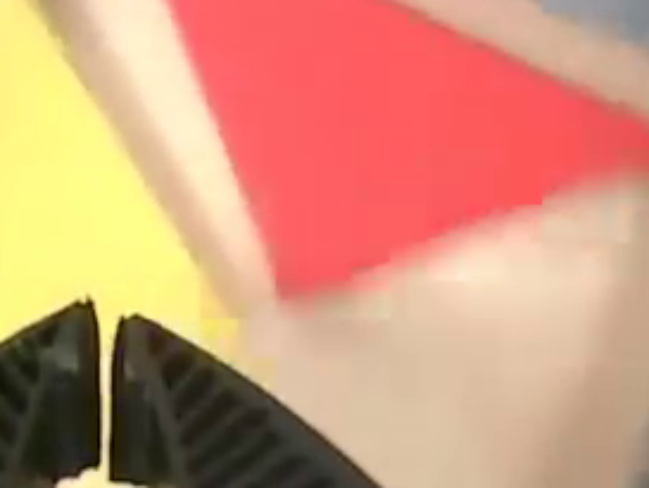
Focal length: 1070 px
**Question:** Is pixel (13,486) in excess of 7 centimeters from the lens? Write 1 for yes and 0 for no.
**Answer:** 1

